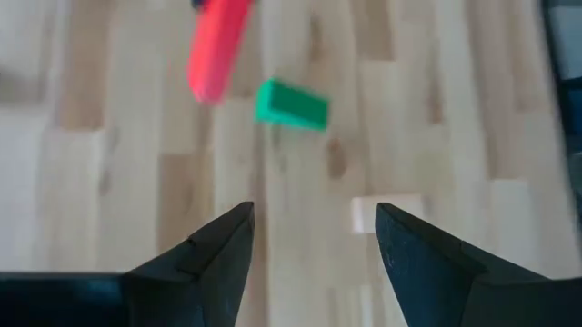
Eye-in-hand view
**Would the plain wood block at (409, 203) need a longer hook than the red block at (223, 17) to pull it in to the camera?
Options: yes | no**
yes

**Which would a vertical shutter slit moving right-to-left across the frame expose first, the red block at (223, 17) or the plain wood block at (409, 203)?
Options: the red block | the plain wood block**
the plain wood block

**Sorting items by how far they are from the camera, closest first, does the red block at (223, 17) come after the green block at (289, 105)?
Options: yes | no**
no

**If you index the photo as a matrix with rows counted from the top, does the green block at (289, 105) sit in a later row than the plain wood block at (409, 203)?
Options: no | yes**
no

**If this photo were rotated a full 360 degrees, would the plain wood block at (409, 203) end up to the right or left of the red block at (223, 17)?
Options: right | left**
right

